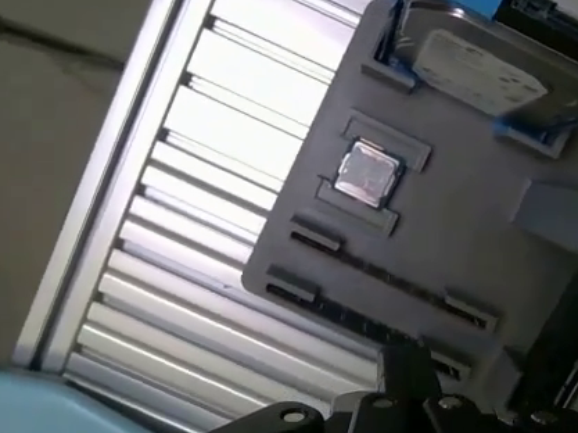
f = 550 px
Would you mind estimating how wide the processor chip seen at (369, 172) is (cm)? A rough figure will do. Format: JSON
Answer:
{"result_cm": 3}
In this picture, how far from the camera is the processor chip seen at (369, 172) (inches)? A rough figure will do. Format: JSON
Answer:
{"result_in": 13}
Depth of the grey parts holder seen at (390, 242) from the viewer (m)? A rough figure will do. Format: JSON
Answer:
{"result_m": 0.36}
